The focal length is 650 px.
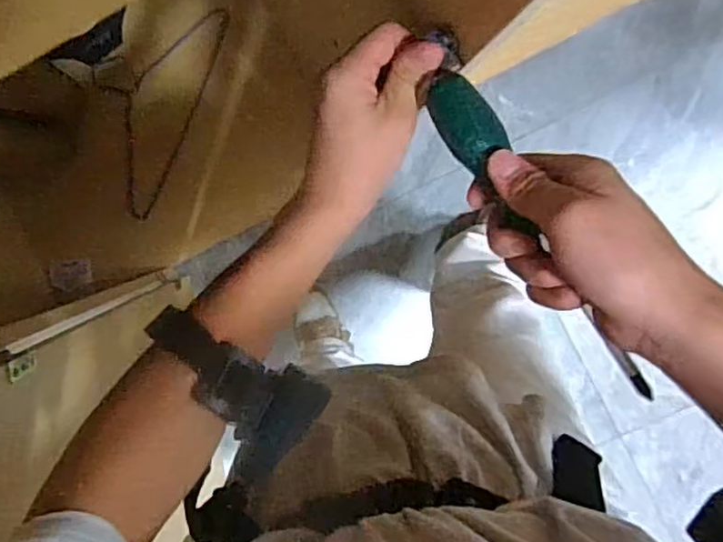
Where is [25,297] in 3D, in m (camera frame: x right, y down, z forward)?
(-0.599, 0.048, 1.062)

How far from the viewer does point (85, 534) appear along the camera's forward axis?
294mm

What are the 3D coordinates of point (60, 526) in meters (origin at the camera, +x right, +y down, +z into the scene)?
(-0.143, 0.120, 0.291)

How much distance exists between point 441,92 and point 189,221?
2.999 feet

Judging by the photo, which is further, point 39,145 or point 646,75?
point 646,75

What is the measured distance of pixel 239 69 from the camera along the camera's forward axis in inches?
46.44

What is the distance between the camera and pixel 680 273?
327 millimetres

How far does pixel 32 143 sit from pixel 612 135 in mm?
1058

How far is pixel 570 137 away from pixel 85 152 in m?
0.902

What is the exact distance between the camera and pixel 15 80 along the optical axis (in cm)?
101.5

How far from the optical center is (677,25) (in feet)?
4.200

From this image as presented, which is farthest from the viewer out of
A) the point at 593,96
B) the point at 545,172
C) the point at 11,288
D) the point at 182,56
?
the point at 593,96

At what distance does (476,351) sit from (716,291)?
42.8 cm

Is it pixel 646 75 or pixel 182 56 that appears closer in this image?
pixel 182 56

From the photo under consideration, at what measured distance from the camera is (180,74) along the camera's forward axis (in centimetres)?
114.9

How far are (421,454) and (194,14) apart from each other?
93.9 centimetres

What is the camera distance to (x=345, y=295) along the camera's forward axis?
129.9cm

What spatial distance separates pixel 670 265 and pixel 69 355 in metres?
0.478

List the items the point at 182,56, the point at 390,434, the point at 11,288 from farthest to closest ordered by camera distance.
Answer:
the point at 182,56 → the point at 11,288 → the point at 390,434

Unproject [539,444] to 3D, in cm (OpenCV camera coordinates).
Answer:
(11.5, 11.8, 50.1)

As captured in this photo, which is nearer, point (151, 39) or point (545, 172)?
point (545, 172)

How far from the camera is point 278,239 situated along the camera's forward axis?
37.8cm

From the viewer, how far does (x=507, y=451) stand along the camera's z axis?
1.603ft
